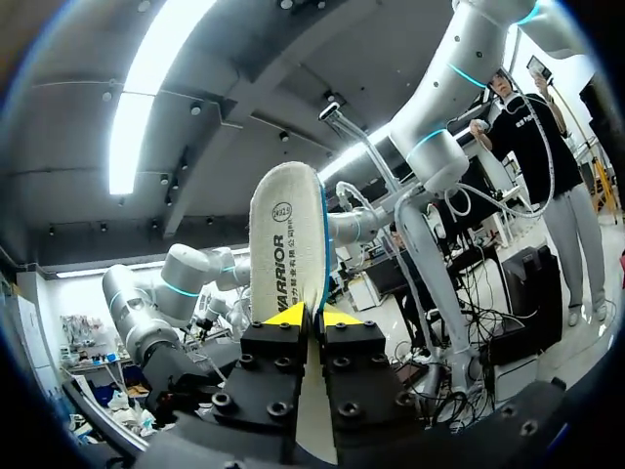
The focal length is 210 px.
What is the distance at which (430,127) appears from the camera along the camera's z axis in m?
0.319

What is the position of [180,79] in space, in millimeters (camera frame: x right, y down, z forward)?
(-1381, -1545, 1356)

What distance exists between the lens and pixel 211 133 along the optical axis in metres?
2.195

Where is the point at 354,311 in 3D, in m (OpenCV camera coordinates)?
(0.856, 1.719, 4.058)

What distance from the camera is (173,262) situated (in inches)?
12.01

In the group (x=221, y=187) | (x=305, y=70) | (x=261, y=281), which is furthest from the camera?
(x=221, y=187)

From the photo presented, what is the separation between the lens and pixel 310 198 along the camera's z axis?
129mm

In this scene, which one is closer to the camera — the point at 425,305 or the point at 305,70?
the point at 425,305

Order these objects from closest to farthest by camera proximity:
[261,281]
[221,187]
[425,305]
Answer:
[261,281] < [425,305] < [221,187]

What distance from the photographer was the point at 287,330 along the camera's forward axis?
8.1 cm

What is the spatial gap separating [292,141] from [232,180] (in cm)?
140.0

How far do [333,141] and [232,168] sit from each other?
2.088 meters

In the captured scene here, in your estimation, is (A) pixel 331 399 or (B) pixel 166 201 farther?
(B) pixel 166 201

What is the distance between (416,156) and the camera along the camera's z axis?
0.362 meters

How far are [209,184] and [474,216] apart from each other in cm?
401.0

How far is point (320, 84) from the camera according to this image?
258.7cm

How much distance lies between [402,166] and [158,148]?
549.8 cm

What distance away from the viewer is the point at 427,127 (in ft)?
1.055

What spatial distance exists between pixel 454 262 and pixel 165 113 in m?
3.284

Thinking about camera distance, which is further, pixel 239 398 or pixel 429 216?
pixel 429 216

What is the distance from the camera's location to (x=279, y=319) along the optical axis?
93 mm

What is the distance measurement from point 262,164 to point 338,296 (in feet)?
13.985

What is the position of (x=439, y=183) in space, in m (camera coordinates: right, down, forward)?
(0.253, -0.094, 0.354)
